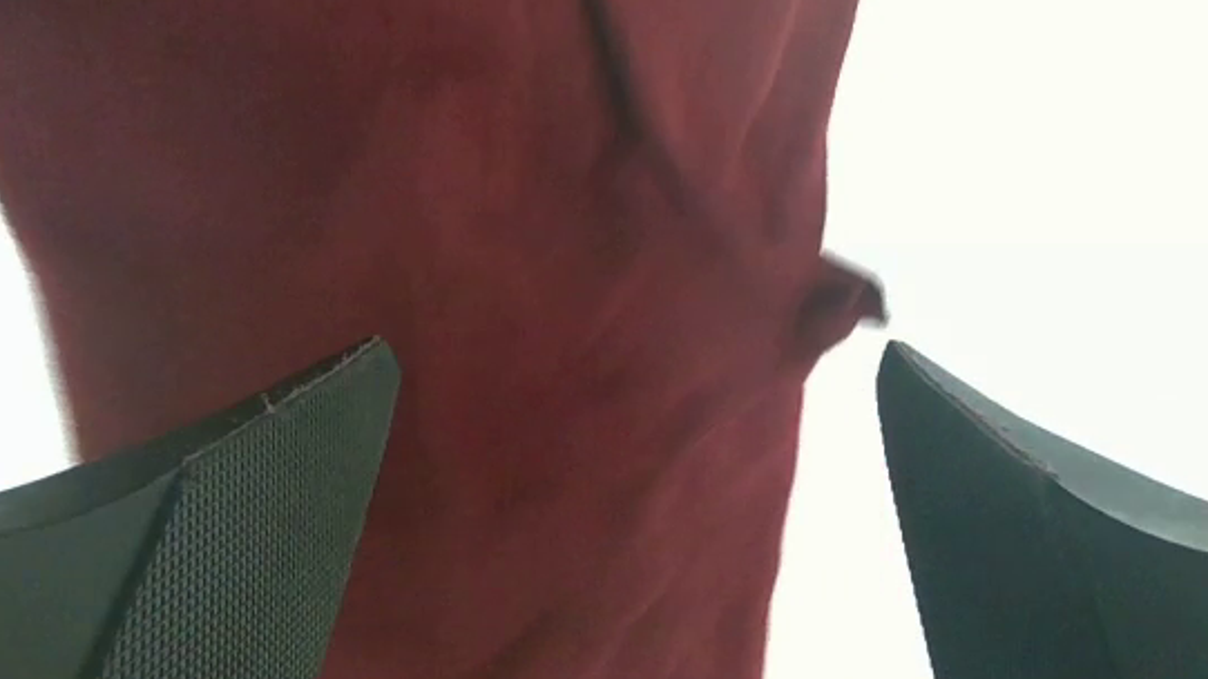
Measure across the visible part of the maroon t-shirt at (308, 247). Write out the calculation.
True size ≈ 19.8 cm
Opposite edges: (23, 247), (818, 247)
Size in the image = 818 − 23 = 795 px
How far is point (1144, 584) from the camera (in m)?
0.066
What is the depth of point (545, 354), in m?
0.225
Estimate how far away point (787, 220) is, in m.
0.261
